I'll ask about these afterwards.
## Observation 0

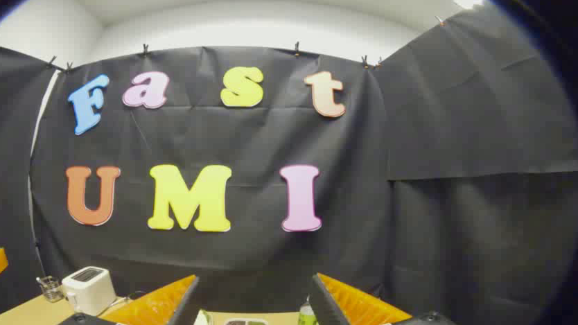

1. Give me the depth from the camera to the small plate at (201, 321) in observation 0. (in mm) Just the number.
511
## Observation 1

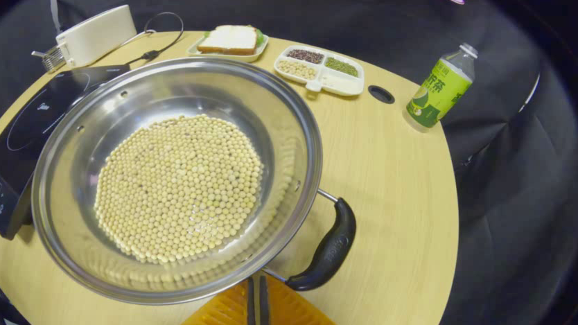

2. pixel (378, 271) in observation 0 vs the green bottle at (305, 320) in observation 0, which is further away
pixel (378, 271) in observation 0
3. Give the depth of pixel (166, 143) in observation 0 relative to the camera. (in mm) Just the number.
861
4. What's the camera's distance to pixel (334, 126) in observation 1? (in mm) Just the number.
308
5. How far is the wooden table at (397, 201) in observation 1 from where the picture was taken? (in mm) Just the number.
250
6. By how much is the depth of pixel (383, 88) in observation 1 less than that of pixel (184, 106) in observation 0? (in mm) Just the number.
511
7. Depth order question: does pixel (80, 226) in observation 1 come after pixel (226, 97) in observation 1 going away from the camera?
nope
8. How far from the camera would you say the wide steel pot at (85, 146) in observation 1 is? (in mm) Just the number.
165
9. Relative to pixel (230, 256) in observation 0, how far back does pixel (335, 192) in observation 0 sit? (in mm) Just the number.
141
